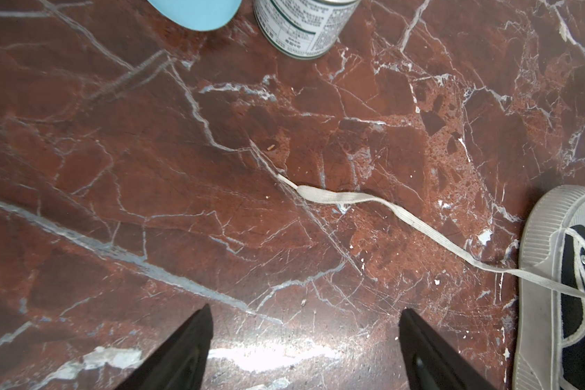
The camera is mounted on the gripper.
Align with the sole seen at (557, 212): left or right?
right
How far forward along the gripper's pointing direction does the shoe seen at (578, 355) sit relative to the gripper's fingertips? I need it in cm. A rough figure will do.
6 centimeters
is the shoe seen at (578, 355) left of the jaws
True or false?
false
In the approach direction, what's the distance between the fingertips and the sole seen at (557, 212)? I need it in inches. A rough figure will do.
6 inches
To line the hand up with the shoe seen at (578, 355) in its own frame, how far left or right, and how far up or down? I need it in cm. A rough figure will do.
right: 25 centimeters, down: 13 centimeters
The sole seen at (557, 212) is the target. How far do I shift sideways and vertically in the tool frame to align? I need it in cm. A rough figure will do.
right: 27 centimeters, down: 4 centimeters
